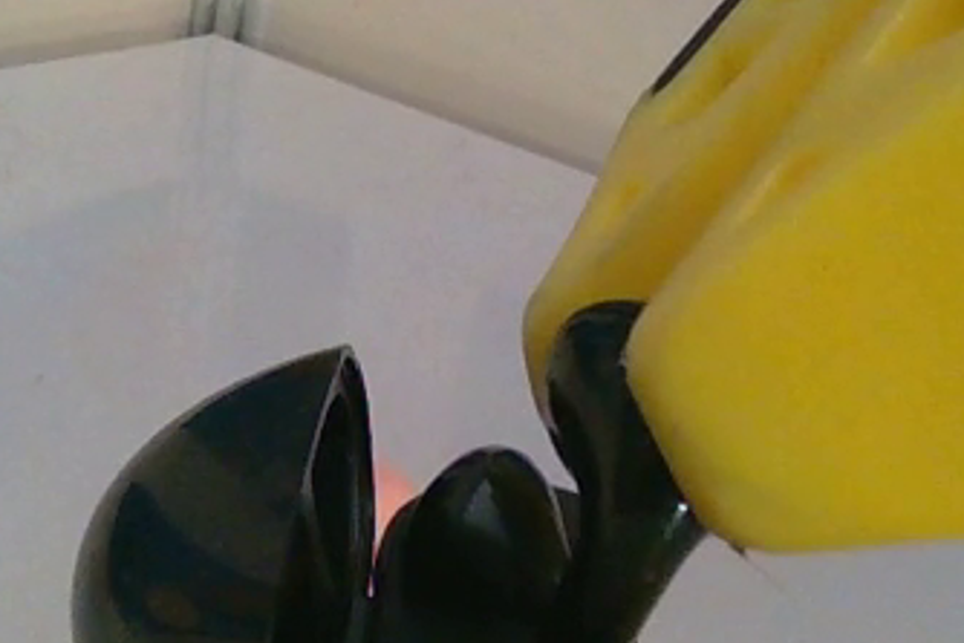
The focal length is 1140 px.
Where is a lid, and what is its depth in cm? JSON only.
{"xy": [229, 546], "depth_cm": 6.7}
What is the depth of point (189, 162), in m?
0.553
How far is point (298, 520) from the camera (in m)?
0.070
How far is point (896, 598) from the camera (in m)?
0.367
